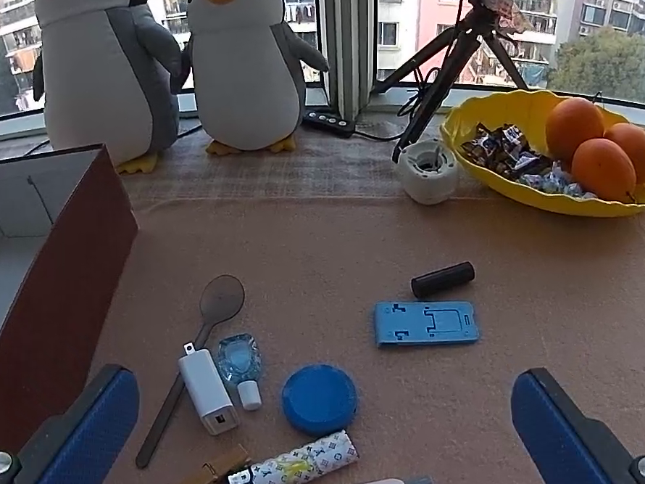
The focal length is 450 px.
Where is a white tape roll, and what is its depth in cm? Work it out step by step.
Pixel: (427, 167)
Opposite edges: (396, 172), (456, 172)
Span in pixels = 456 - 396 = 60 px
True span ~ 5.7 cm
Depth = focal length * true span / span in pixels = 450 * 5.7 / 60 = 42.8 cm
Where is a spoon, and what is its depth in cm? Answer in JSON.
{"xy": [222, 298], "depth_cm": 34.8}
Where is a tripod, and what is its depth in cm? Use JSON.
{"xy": [475, 26], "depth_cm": 41.3}
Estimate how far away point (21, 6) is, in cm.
48.7
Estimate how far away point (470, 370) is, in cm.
30.2
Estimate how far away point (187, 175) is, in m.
0.487
